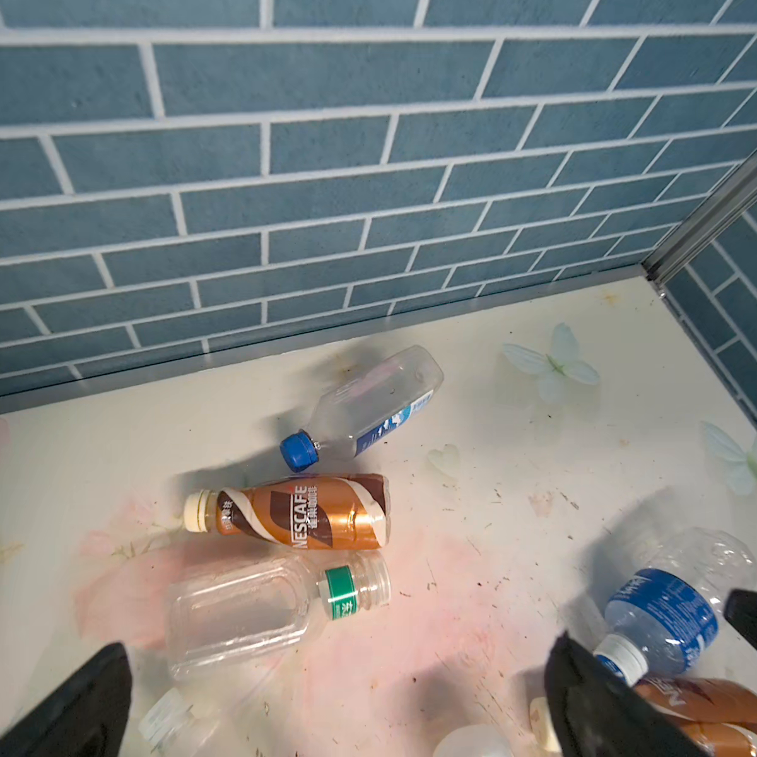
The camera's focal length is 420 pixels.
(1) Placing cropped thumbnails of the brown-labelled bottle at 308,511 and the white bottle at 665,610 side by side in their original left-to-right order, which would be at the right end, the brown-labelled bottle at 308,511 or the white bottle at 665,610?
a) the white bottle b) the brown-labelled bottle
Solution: a
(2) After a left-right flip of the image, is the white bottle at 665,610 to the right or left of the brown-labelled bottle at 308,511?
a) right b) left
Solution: b
